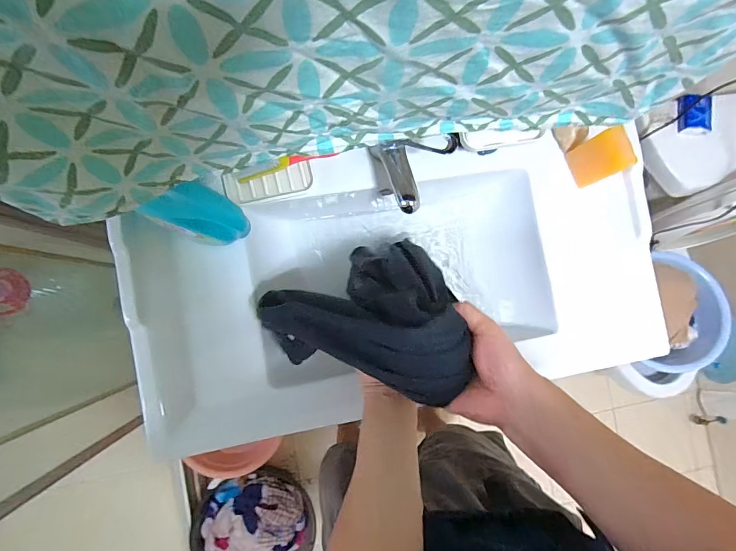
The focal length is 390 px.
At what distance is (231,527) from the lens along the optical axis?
121.8cm

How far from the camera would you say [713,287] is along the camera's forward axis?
1.091m

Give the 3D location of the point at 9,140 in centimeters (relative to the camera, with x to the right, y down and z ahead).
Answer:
(-19.6, -7.4, 21.5)

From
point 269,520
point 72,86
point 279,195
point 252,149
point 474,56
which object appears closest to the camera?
point 72,86

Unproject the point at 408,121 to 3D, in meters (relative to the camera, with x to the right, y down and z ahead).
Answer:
(0.033, -0.123, 0.314)

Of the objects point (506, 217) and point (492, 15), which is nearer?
point (492, 15)

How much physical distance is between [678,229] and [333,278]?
796 millimetres

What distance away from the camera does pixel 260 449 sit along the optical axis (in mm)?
1237

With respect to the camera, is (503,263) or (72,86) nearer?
(72,86)

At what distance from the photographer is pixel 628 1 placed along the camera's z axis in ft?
0.652

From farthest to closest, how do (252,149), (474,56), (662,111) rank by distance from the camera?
1. (662,111)
2. (252,149)
3. (474,56)

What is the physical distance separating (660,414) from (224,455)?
1.723 metres

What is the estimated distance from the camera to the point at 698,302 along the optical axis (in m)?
1.116

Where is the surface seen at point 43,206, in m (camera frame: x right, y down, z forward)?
(-0.229, -0.049, 0.278)

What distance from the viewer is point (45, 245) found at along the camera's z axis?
0.900 metres

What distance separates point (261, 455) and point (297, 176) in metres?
0.984

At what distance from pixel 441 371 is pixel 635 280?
46.4 cm

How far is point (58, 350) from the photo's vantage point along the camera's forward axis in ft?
3.329

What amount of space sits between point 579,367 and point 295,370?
0.508m

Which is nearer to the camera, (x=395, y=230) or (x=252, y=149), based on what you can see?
(x=252, y=149)

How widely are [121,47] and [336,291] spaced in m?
0.514

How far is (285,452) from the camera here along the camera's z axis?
4.446 feet

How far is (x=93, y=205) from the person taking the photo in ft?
0.967
